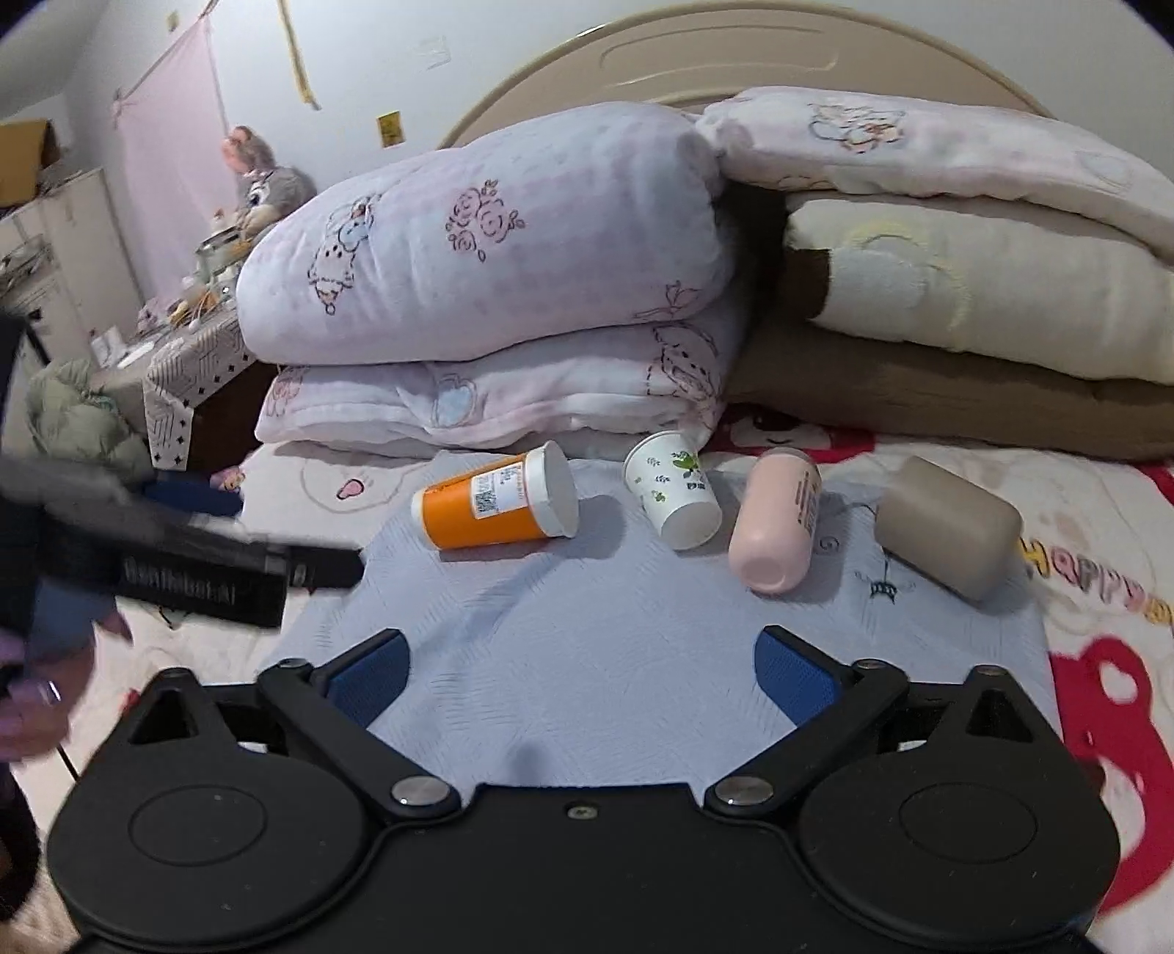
As the frame is displayed, does the stacked pillows at pixel <485, 243> sit down or up from the orange cup at pixel <500, 507>? Up.
The orange cup at pixel <500, 507>: which way does the pink cup at pixel <778, 518> have to move to get there, right or left? Left.
Answer down or up: on screen, which way is the white paper cup at pixel <672, 489> from the stacked pillows at pixel <485, 243>? Down.
In the picture, would the pink cup at pixel <778, 518> be moved right or left to get to the stacked pillows at pixel <485, 243>? Left.
Would the white paper cup at pixel <672, 489> be too wide for fingers opened to 0.038 m? Yes.
Relative to the pink cup at pixel <778, 518>, where is the white paper cup at pixel <672, 489> along the camera's left/right, up/down and forward/back axes? Left 0.067 m, then up 0.022 m, then forward 0.051 m.
